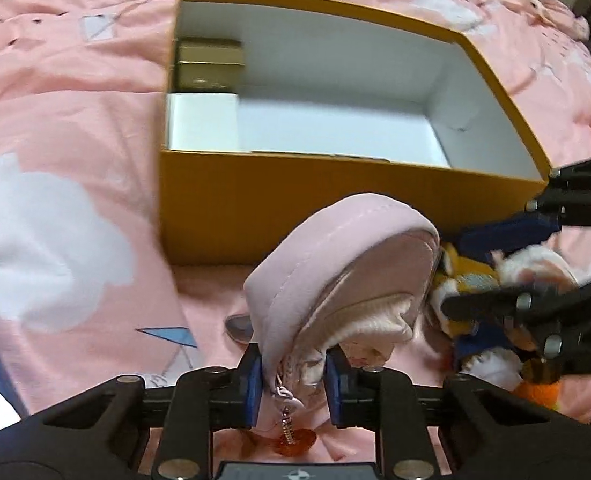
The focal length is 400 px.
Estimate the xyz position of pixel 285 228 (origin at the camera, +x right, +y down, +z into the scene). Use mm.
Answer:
(-7, -8, 260)

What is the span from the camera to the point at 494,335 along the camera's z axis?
223mm

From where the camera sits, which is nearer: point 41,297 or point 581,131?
point 41,297

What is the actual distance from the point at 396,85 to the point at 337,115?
8.8 cm

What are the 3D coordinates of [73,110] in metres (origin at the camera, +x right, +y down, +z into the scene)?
(-0.157, -0.093, 0.242)

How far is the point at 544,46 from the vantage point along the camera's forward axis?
81.9 centimetres

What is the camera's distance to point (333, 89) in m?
0.43

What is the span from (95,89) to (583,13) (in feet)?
15.90

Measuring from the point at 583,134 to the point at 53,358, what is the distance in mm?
563

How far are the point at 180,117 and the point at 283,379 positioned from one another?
0.26m

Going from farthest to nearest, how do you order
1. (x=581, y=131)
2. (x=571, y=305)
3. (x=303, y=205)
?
(x=581, y=131) → (x=303, y=205) → (x=571, y=305)

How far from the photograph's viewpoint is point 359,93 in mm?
438

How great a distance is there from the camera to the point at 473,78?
365 millimetres

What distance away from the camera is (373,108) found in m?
0.43

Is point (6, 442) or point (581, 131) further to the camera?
point (581, 131)

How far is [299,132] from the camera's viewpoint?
38.3cm

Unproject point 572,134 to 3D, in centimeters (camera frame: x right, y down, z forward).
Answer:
(33.1, -13.1, 38.6)

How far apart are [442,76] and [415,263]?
0.36 meters

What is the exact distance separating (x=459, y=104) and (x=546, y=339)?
326 millimetres

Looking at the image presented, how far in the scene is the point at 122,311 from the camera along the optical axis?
170 mm

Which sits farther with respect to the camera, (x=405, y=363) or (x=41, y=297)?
(x=405, y=363)

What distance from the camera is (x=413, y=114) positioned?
448 mm

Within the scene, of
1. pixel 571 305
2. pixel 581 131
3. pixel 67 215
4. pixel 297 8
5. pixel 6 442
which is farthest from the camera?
pixel 581 131
